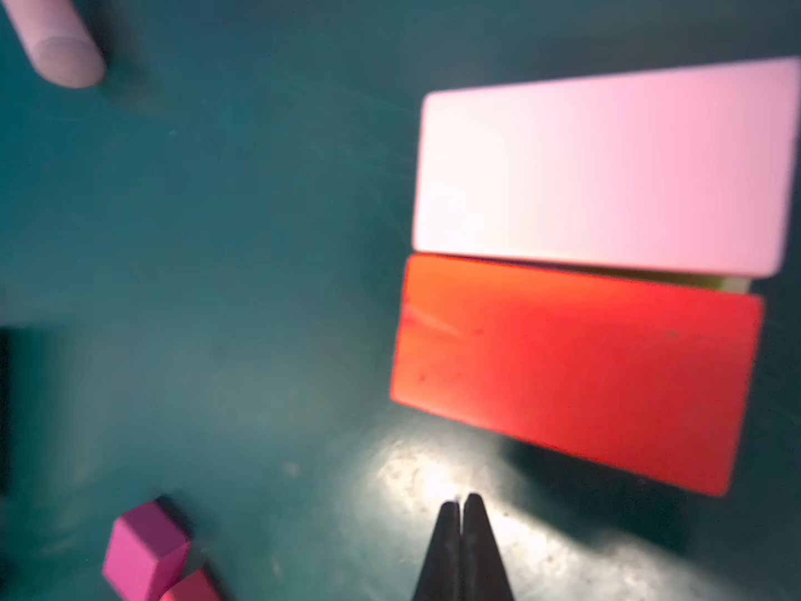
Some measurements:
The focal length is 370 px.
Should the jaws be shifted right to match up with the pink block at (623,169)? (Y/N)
Y.

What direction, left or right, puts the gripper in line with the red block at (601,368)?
right

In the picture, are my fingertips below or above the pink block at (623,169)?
Below.

